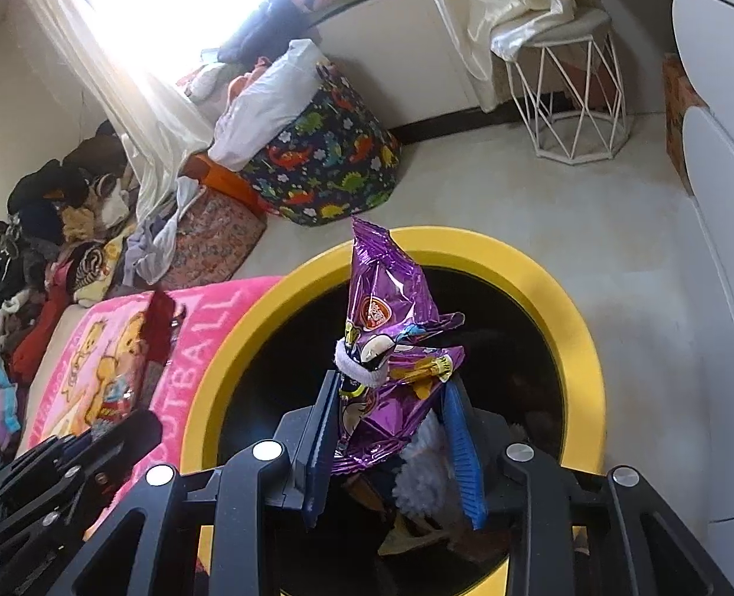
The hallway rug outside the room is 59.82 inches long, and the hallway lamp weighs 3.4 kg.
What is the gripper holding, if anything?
The gripper is holding a crumpled, shiny purple wrapper.
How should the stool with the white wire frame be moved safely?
Lift it by its sturdy frame and keep it upright, taking care not to snag the cloth draped over it.
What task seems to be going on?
Throwing away trash
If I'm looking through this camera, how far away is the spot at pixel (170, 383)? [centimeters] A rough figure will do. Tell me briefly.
About 35 cm.
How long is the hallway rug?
The hallway rug is 59.82 inches long.
